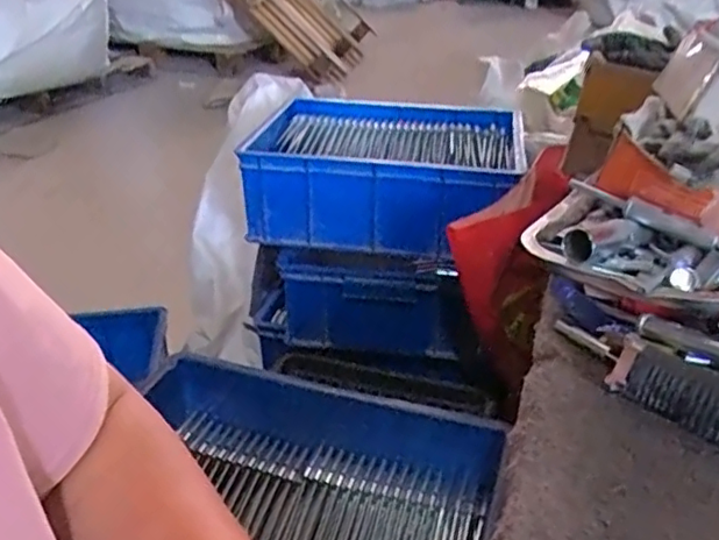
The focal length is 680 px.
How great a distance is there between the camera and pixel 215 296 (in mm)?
1363

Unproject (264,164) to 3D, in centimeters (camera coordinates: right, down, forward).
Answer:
(-13.6, -15.1, 97.1)

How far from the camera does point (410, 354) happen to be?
103.9 centimetres

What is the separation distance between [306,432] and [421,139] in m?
0.545

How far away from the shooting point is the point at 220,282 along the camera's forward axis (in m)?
1.385

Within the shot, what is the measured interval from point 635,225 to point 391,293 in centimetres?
46.1

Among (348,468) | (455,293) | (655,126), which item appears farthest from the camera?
(455,293)

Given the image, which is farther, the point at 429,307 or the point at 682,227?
the point at 429,307

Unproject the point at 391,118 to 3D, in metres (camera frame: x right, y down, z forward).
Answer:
(0.055, -0.262, 1.168)

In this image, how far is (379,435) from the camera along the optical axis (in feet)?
2.430

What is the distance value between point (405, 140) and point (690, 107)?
2.026 feet

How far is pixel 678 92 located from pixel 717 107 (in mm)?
92

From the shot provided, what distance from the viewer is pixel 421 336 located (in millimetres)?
1028

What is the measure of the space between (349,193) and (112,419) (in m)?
0.647

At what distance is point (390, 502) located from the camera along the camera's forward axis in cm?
71.2

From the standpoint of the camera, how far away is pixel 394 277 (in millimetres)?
991

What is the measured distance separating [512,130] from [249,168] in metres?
0.432

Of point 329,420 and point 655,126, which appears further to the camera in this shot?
point 329,420

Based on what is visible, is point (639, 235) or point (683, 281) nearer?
point (683, 281)

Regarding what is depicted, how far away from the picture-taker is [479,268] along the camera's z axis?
2.625 ft

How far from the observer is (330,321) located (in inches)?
40.36

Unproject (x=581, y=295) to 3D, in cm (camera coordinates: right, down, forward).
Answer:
(19.3, 2.2, 59.0)

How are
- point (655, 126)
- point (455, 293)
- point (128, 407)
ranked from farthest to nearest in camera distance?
1. point (455, 293)
2. point (655, 126)
3. point (128, 407)
